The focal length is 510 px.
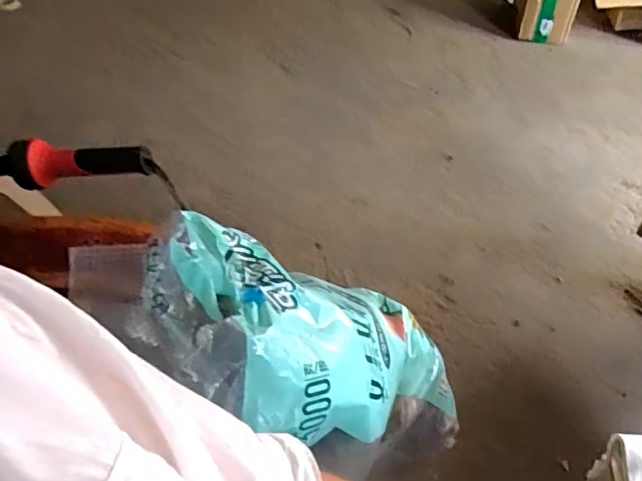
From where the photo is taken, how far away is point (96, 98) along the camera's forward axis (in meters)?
2.087

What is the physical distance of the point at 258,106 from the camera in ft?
5.309

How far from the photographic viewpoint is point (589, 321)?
3.396 ft

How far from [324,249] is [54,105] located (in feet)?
4.780

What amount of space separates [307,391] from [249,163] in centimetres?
114.0

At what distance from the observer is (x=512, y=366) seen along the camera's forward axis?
1.010 metres

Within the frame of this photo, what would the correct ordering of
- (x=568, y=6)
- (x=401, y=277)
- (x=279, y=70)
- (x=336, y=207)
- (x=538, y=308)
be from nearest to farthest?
(x=538, y=308) < (x=401, y=277) < (x=336, y=207) < (x=568, y=6) < (x=279, y=70)

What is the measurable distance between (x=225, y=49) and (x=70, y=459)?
5.967 ft

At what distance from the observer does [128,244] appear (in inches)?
21.96

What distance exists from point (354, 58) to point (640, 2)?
931 millimetres

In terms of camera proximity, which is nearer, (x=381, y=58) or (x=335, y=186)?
(x=335, y=186)

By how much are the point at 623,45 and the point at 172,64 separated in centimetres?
154.8

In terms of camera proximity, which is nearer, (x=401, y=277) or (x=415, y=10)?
(x=401, y=277)

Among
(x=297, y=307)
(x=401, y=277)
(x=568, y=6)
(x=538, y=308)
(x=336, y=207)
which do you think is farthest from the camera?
(x=568, y=6)

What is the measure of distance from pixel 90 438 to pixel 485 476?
88.0cm

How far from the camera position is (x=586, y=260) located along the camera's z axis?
1121 mm

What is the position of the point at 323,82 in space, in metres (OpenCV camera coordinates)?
(0.020, -0.523, 1.763)

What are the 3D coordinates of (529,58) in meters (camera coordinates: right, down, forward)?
(0.670, -0.585, 1.593)

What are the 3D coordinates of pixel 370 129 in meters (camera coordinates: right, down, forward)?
(0.164, -0.344, 1.622)

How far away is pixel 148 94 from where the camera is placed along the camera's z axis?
6.473 ft

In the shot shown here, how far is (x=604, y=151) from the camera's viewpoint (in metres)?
1.339

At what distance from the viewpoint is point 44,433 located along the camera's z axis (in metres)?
0.214

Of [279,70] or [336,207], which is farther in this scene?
[279,70]
